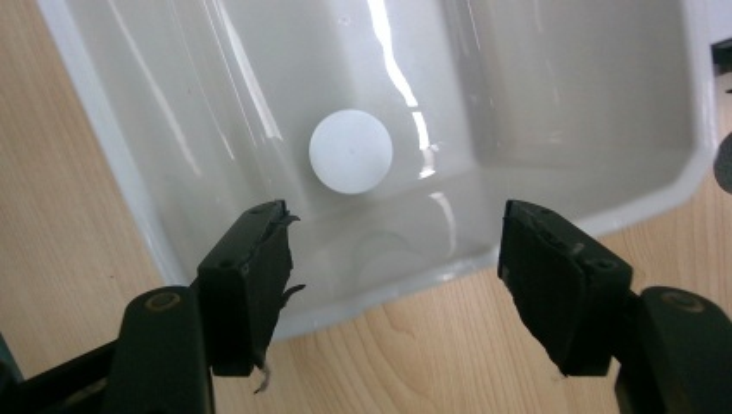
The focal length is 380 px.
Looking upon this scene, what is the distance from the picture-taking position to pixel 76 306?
0.780 ft

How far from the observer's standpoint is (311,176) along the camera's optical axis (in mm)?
233

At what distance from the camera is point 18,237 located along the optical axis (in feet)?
0.748

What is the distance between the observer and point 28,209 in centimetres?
22.6

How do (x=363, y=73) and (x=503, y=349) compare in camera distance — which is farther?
(x=503, y=349)

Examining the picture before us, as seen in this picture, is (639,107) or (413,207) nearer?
(639,107)

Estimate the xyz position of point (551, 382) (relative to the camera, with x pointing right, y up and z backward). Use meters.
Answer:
(0.137, -0.129, -0.274)

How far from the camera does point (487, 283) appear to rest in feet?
0.840

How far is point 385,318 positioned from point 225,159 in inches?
5.73

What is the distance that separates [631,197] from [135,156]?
16.4 cm

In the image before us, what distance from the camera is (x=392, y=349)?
259 mm

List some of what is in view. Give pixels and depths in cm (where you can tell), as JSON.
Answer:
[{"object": "disc", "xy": [351, 154]}, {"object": "bin", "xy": [138, 192], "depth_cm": 10.7}]

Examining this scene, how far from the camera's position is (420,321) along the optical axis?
257mm

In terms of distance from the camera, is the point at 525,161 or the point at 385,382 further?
the point at 385,382

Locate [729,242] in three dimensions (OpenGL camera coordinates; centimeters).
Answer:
(26.0, -2.6, -26.7)

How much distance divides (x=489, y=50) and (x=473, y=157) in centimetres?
6.5

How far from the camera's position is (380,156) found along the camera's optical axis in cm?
20.7

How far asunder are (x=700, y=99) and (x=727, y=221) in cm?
20.8
